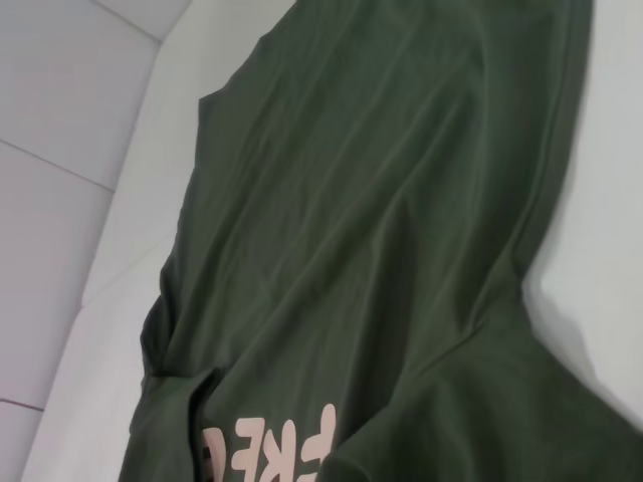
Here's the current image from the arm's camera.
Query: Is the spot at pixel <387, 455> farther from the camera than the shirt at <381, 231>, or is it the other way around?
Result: The shirt at <381, 231>.
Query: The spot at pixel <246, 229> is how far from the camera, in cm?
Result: 53.5 cm.
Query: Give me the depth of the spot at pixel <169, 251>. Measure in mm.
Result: 715 mm.
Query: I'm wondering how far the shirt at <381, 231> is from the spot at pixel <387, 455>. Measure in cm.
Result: 13.6 cm.
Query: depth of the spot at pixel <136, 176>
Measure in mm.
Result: 1006 mm.
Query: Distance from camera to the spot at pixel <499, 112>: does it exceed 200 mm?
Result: Yep.
